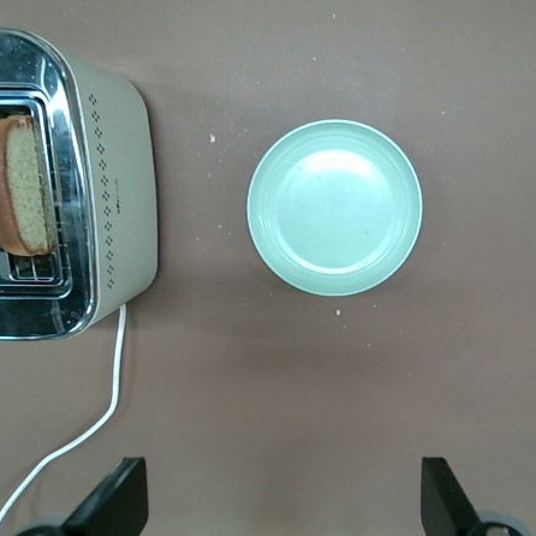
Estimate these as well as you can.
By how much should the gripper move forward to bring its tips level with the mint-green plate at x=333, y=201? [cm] ~39.5 cm
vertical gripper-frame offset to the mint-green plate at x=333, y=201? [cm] Up: 13.3 cm
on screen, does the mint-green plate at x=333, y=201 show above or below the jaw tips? Above
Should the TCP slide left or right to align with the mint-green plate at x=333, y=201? Right
